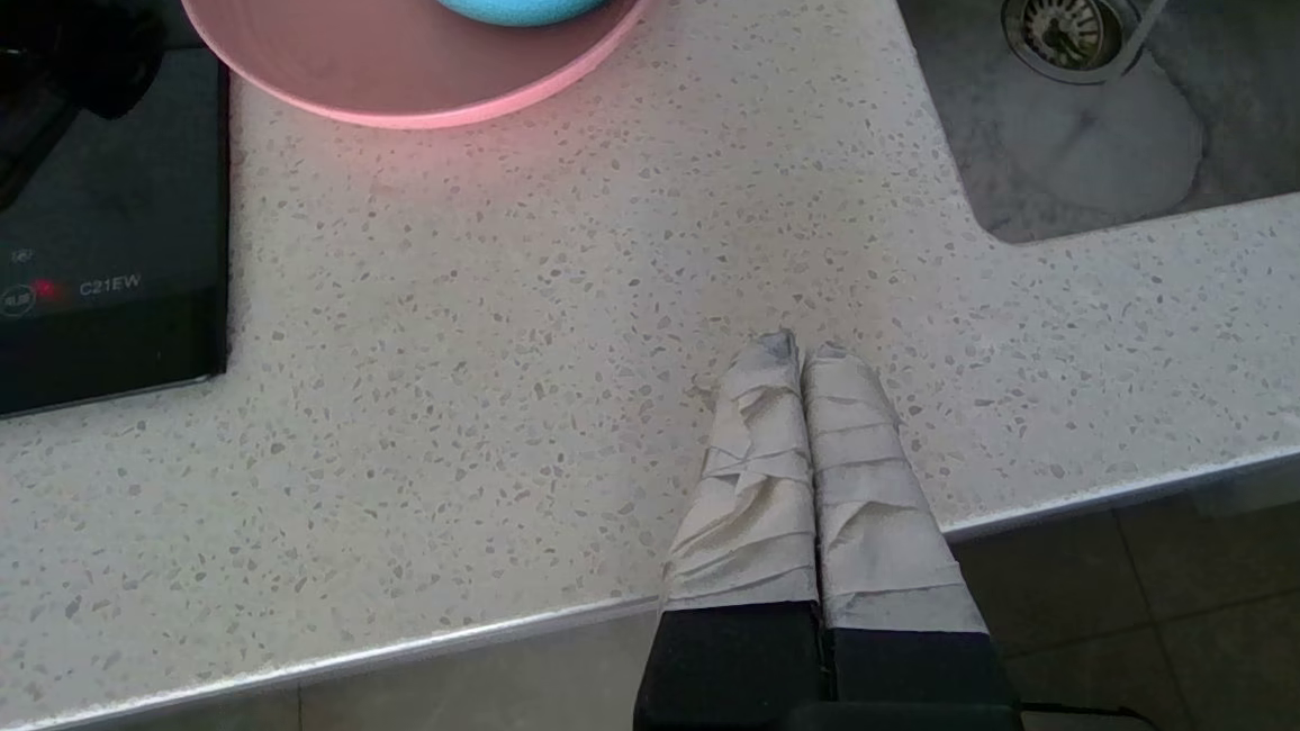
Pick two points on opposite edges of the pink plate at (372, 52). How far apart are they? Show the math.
True span ≈ 14.9 cm
Edges: (215, 52), (611, 52)
Span in the image = 611 - 215 = 396 px
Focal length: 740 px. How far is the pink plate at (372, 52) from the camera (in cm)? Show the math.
Distance from the camera = focal length × true span / span in the image = 740 × 14.9 / 396 = 27.8 cm
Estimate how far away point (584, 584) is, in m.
0.251
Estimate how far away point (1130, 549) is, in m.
1.073
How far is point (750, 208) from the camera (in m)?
0.293
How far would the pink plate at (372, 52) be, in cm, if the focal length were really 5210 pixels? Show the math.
Distance from the camera = focal length × true span / span in the image = 5210 × 14.9 / 396 = 196.0 cm
